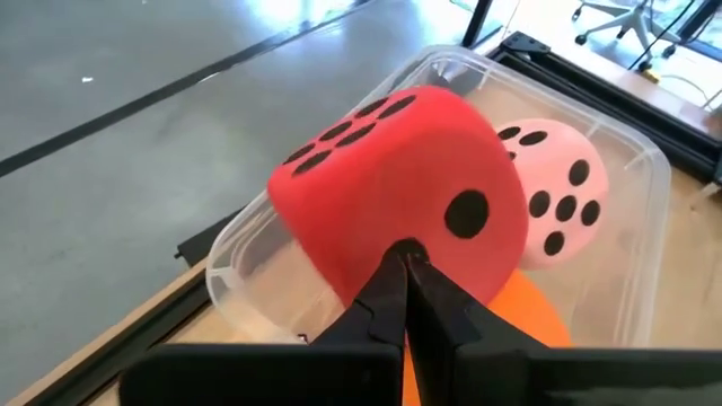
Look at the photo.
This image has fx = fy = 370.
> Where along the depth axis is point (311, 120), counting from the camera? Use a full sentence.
The z-distance from the camera to point (311, 120) is 5.6 feet.
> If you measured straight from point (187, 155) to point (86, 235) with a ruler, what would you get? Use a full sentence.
Point (187, 155) and point (86, 235) sit about 1.5 feet from each other.
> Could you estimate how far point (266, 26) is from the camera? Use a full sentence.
From the look of it, point (266, 26) is 6.9 feet from the camera.
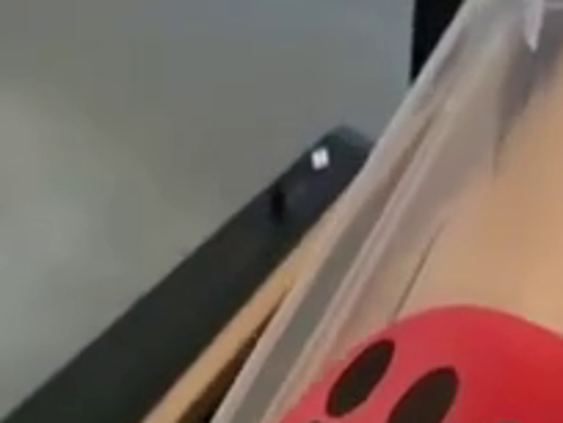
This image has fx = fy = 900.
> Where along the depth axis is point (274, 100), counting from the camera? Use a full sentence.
The z-distance from the camera to point (274, 100) is 4.8 feet.
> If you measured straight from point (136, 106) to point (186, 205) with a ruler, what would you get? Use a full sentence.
Point (136, 106) and point (186, 205) sit about 0.7 feet from each other.
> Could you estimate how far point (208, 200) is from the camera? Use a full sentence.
From the look of it, point (208, 200) is 4.5 feet from the camera.
